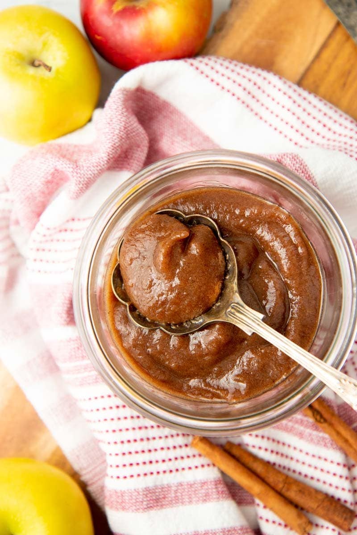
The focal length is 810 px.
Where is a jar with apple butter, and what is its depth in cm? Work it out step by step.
Pixel: (196, 284)
Edges: (143, 376), (286, 211)
Apparent size = sqrt((286 - 143)^2 + (376 - 211)^2) = 218 px
Real size: about 8.4 cm
Depth = focal length * real size / apparent size = 810 * 8.4 / 218 = 31.2 cm
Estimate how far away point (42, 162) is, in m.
0.36
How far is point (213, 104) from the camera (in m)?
0.37
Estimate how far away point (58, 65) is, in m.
0.36
